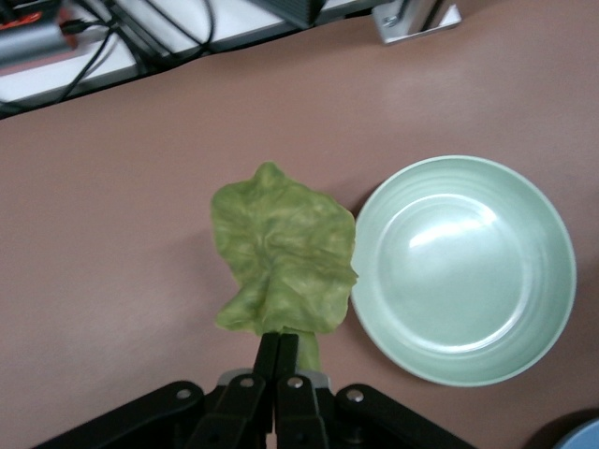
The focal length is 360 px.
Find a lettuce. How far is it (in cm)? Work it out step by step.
Location: (285, 253)
Endpoints: (242, 329), (312, 190)
Size in pixels = √((312 - 242)² + (329 - 190)²) = 156 px
Actual size ≈ 7.6 cm
Distance = focal length · actual size / size in pixels = 360 · 7.6 / 156 = 17.5 cm
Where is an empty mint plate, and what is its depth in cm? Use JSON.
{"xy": [462, 271], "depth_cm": 33.0}
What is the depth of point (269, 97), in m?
0.36
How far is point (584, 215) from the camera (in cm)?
34.6
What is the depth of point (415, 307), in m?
0.33
